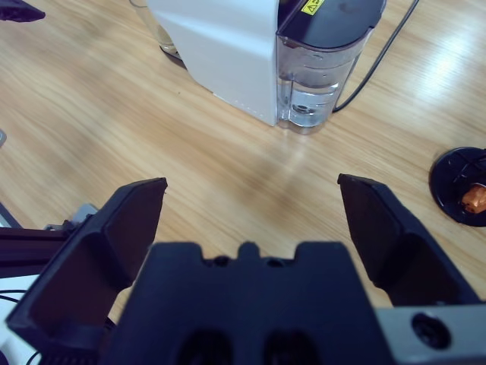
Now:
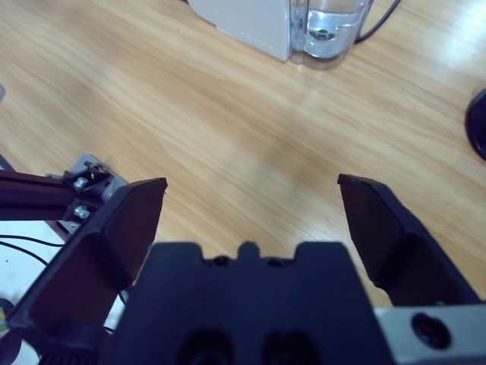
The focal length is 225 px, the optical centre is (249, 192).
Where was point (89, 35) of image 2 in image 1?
[94, 91]
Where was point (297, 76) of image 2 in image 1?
[283, 139]
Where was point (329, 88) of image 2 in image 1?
[311, 150]
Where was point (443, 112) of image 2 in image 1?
[409, 172]
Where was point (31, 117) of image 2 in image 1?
[32, 164]
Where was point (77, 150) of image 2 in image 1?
[78, 199]
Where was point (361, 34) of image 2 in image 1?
[338, 105]
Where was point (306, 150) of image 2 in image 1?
[293, 204]
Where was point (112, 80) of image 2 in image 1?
[115, 134]
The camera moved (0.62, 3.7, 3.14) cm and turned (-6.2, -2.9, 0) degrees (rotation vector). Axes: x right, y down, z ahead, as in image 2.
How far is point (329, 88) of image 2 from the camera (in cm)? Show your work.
Match in image 1: (311, 150)
Lens distortion: small
Without the rotation = (311, 150) rotated by (6.2, 2.9, 0) degrees = (325, 123)
Shift in y = 123 - 88 = 35 px
Pixels from centre = 123 - 192 = -69 px
Depth = (focal length * move down - pixels from centre * move ahead) / shift = (225 * 3.7 - (-69) * 3.14) / 35 = (832.5 - (-216.66)) / 35 = 1049.16 / 35 = 30.0 cm
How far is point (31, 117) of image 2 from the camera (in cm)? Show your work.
Match in image 1: (32, 164)
Lens distortion: too large to triangulate
Depth by eye ≈ 39.1 cm
